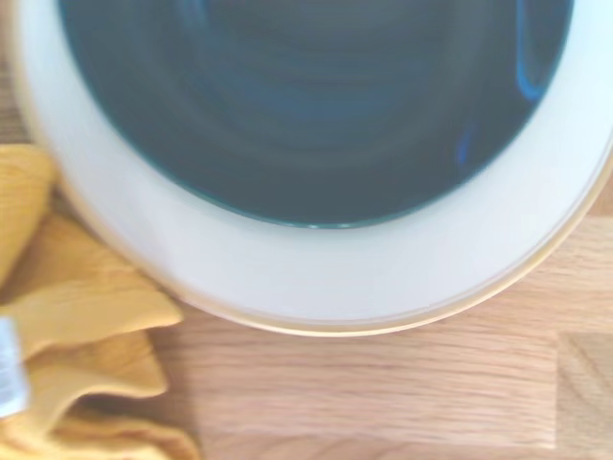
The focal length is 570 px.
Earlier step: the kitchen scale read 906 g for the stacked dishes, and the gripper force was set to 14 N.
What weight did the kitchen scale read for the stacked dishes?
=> The kitchen scale read 906 g.
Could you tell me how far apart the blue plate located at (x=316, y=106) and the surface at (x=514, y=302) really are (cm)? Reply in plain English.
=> The direct distance between the blue plate located at (x=316, y=106) and the surface at (x=514, y=302) works out to 12.4 cm.
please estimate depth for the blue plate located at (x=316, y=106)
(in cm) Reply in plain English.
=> From the viewpoint of this photo, the blue plate located at (x=316, y=106) is 25.4 cm away.
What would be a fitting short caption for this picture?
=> Stacked dishes beside a yellow cloth
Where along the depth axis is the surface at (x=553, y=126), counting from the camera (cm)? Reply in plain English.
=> The camera depth at the surface at (x=553, y=126) is 24.5 cm.
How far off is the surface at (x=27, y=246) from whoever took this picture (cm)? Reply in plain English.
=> The camera depth at the surface at (x=27, y=246) is 21.6 cm.
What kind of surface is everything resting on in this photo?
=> Everything is resting on a light brown wooden surface with visible grain.
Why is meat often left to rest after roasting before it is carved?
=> Resting helps the meat hold on to its juices when it is cut.
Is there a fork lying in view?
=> No, no fork is visible.
